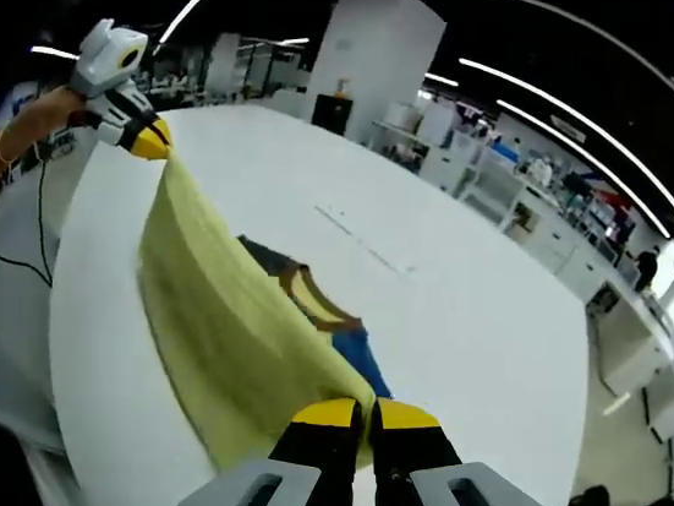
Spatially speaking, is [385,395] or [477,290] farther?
[477,290]

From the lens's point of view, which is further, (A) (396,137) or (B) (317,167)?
(A) (396,137)

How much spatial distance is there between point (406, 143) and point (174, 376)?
3334 millimetres

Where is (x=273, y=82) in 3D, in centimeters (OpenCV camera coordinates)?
(-147.5, -377.7, 473.0)

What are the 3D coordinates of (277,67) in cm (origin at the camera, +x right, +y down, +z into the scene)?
(-139.1, -404.8, 451.0)

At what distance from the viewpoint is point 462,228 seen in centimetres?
71.0

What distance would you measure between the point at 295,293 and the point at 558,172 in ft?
22.49

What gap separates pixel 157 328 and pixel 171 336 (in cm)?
3.5

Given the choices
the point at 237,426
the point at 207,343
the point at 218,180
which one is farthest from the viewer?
the point at 218,180

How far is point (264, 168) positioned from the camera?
2.256ft

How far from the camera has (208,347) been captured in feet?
0.61

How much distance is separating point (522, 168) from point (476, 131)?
7.221ft

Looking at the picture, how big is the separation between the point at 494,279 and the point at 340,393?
1.821 feet

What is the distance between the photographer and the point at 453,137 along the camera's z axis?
211.5 cm

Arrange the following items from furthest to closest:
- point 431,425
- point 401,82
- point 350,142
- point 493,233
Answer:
1. point 401,82
2. point 350,142
3. point 493,233
4. point 431,425

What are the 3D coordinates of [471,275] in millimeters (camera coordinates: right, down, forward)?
(293, 44, 513)

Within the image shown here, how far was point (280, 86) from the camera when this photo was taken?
15.538 feet

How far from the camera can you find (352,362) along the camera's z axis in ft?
0.93

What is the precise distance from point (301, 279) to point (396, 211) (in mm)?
386

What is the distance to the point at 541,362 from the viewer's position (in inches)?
13.64

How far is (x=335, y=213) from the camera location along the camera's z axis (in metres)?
0.57

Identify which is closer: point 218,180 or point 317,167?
point 218,180

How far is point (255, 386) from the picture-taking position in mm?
150
